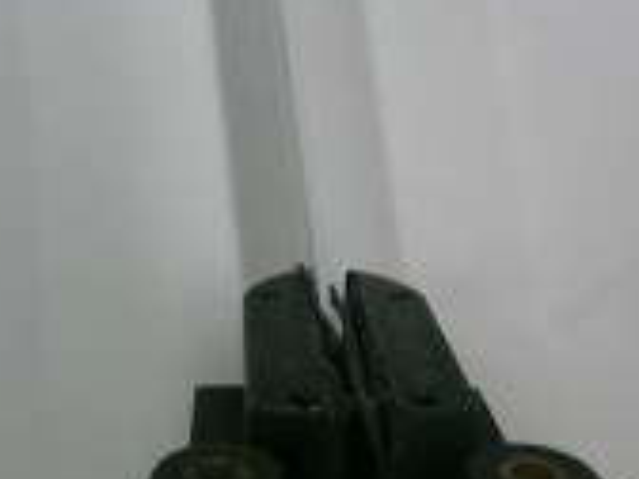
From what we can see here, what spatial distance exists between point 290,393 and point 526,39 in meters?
0.150

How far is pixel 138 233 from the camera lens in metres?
0.192

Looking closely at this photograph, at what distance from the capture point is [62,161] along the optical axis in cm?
19.5

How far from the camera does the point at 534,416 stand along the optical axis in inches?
7.63

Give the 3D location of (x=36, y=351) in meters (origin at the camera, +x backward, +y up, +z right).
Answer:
(-0.185, -0.026, -0.065)

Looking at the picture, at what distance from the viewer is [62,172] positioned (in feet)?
0.636

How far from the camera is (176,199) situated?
194 mm

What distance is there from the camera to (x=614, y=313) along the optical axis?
19.5 cm

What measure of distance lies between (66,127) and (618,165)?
0.131 metres

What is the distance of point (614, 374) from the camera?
19.6 cm

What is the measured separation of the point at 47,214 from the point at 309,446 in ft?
0.434

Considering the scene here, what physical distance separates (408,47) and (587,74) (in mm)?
43

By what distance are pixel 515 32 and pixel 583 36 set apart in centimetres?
1.6

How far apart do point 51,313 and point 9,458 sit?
0.111 feet

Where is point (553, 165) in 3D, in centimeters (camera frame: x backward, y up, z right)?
(-20.0, 1.7, 5.4)

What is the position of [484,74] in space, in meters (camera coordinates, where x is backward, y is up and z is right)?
(-0.205, 0.039, 0.039)

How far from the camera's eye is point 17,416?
7.14 inches

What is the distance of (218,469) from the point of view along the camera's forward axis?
2.87 inches
